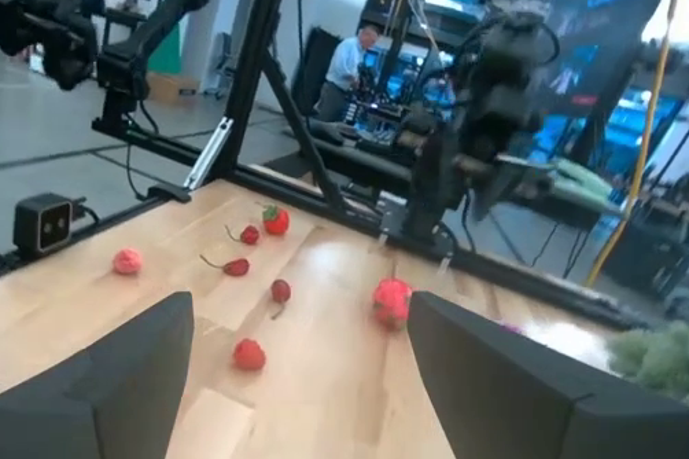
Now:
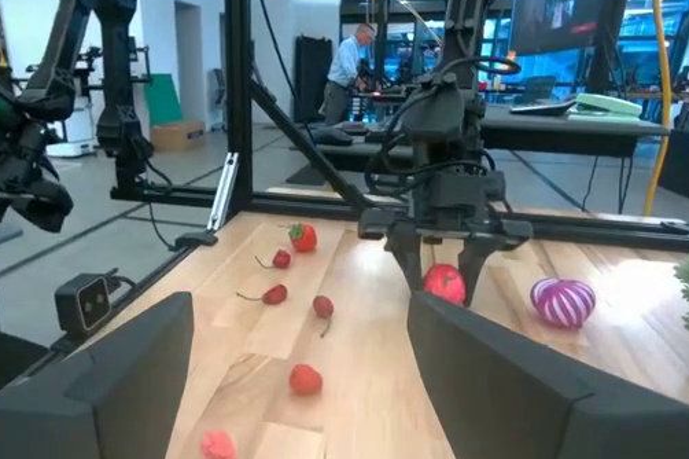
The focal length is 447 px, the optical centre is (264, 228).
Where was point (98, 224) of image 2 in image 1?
[65, 153]
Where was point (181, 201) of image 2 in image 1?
[163, 151]
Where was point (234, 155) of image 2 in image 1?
[228, 121]
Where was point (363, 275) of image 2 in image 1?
[324, 271]
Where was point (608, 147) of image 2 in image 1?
[572, 217]
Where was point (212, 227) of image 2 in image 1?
[188, 185]
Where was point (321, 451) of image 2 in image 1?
[250, 425]
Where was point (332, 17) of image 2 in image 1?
[353, 18]
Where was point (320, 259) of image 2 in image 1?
[287, 245]
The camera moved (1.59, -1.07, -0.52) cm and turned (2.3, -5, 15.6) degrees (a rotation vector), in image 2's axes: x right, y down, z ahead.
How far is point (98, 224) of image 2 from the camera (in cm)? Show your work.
Match in image 1: (65, 153)
Lens distortion: small
With the camera's turn undone = (65, 153) rotated by (-2.3, 5, -15.6) degrees = (100, 222)
Parallax in x = 100 - 98 = 2 px, too small to triangulate
Depth ≈ 312.9 cm
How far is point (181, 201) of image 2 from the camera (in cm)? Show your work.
Match in image 1: (163, 151)
Lens distortion: small
With the camera's turn undone = (163, 151) rotated by (-2.3, 5, -15.6) degrees = (189, 194)
Parallax in x = 189 - 181 = 8 px, too small to triangulate
Depth ≈ 87.0 cm
